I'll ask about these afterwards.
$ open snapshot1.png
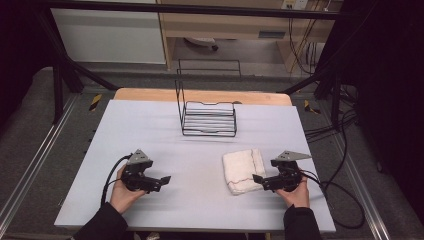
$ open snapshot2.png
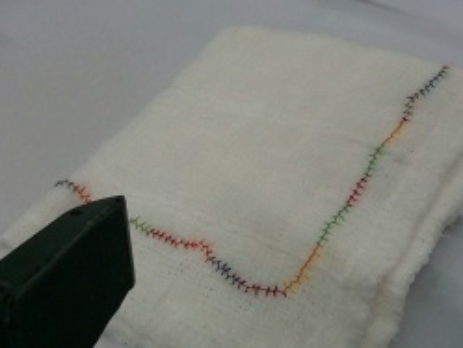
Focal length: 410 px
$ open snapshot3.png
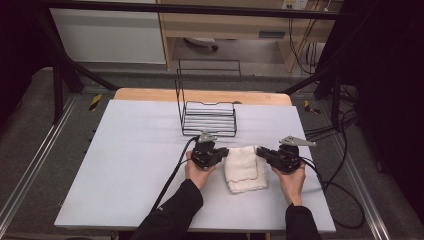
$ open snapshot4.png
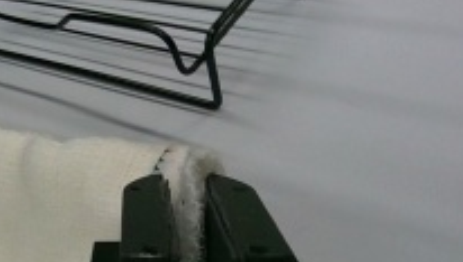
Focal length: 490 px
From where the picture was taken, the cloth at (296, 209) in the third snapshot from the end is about 13.8cm away.
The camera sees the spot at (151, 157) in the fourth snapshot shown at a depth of 11.0cm.
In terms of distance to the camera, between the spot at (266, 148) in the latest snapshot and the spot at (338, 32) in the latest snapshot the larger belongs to the spot at (338, 32) in the latest snapshot.
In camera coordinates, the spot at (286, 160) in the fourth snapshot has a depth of 21.9cm.
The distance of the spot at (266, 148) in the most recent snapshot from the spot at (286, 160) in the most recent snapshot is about 1.1cm.
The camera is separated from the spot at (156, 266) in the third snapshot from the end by 14.5cm.
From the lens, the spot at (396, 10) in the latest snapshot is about 29.0cm away.
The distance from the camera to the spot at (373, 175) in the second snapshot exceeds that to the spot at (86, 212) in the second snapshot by 4.9cm.
